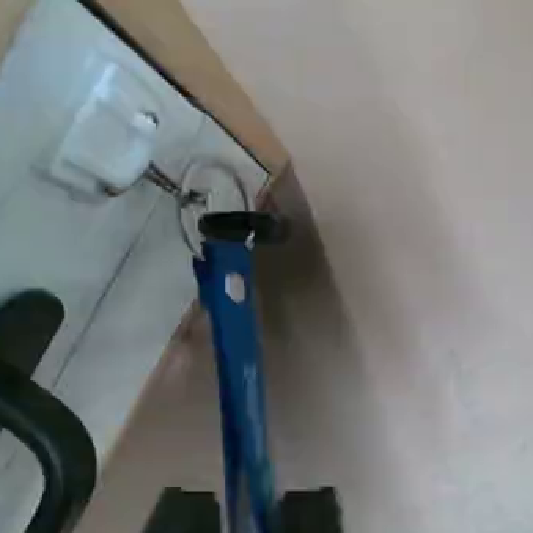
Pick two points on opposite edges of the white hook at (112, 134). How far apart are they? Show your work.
Actual size ≈ 2.5 cm
Edge pixels: (84, 194), (138, 82)
Size in pixels = sqrt((138 - 84)^2 + (194 - 82)^2) = 124 px
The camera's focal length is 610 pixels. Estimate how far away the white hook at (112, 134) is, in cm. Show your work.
Depth = focal length * actual size / size in pixels = 610 * 2.5 / 124 = 12.3 cm
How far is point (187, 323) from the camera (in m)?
0.285
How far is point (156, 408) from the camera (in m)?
0.297
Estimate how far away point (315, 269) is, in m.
0.281
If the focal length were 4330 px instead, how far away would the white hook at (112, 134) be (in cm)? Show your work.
Depth = focal length * actual size / size in pixels = 4330 * 2.5 / 124 = 87.3 cm
